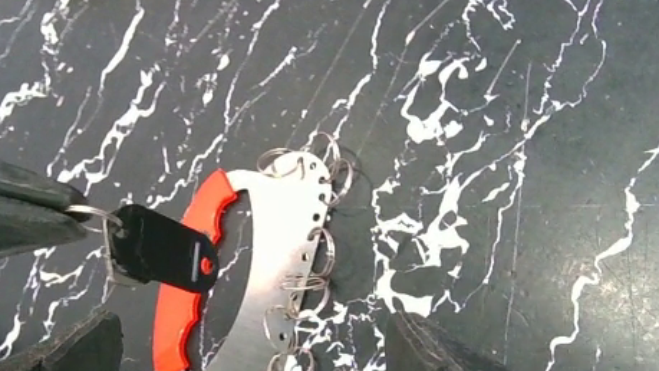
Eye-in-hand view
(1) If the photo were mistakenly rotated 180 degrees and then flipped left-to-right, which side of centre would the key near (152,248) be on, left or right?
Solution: Left
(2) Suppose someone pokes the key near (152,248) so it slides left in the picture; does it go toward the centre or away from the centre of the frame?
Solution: Away from the centre
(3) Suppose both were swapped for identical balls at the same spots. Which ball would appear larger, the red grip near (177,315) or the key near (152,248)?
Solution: The key
